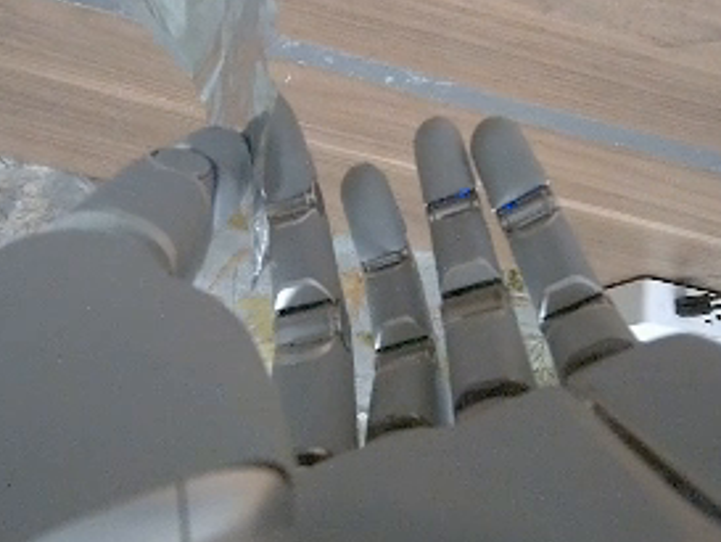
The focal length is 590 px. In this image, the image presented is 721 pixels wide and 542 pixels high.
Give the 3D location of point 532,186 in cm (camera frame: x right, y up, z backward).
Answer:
(4.2, 1.9, -15.0)

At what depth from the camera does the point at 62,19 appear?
1.076ft

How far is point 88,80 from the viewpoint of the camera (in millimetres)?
384

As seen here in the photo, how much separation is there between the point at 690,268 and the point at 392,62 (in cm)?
39.0

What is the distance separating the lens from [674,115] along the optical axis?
35.7cm

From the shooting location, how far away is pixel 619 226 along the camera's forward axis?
0.511 m

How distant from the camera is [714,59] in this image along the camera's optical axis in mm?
310

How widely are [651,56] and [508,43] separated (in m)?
0.070

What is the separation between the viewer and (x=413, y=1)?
11.45 inches

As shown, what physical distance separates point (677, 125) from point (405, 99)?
16.0cm

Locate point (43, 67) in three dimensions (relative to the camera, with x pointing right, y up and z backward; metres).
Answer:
(-0.211, 0.124, -0.375)

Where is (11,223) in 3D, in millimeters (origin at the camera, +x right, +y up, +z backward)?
(-313, 39, -500)

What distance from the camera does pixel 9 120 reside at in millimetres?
452

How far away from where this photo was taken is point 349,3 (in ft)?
0.972

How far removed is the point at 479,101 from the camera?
36.3 cm
